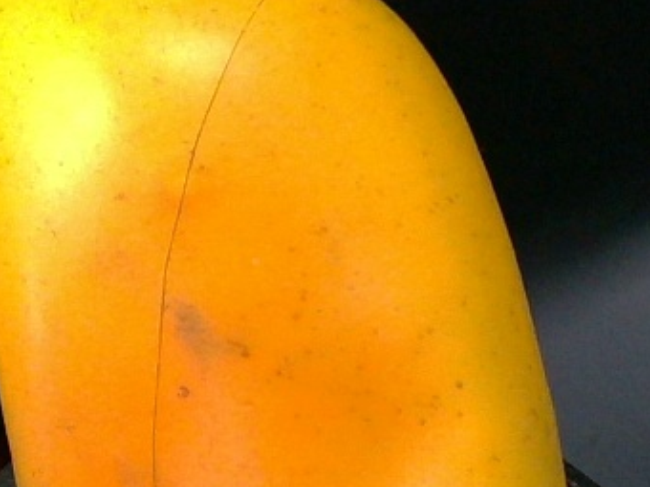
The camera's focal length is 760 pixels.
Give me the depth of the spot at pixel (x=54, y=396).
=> The depth is 6.9 cm.
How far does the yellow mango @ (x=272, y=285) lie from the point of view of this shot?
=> 6.9 cm or so.
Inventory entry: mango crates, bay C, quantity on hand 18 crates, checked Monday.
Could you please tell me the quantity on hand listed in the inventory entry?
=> 18 crates
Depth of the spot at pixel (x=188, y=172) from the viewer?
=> Around 6.9 cm.
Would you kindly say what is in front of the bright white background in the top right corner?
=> The background there is black, not white
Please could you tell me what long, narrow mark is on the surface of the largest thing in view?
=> A thin dark line is on it
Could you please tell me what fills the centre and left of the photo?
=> A smooth, rounded yellow-orange object
